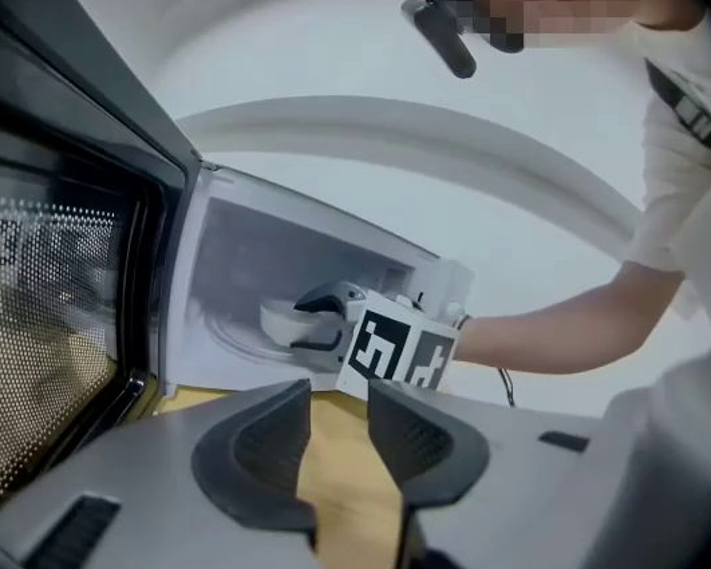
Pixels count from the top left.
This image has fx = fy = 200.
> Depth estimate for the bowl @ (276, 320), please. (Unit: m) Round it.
0.27 meters
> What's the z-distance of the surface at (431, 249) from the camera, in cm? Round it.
66 centimeters
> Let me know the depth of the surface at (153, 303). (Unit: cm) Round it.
12 centimeters
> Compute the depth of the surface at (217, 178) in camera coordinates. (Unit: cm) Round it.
15 centimeters
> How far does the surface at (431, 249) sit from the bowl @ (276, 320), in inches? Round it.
22 inches
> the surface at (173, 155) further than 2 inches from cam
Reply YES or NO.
YES
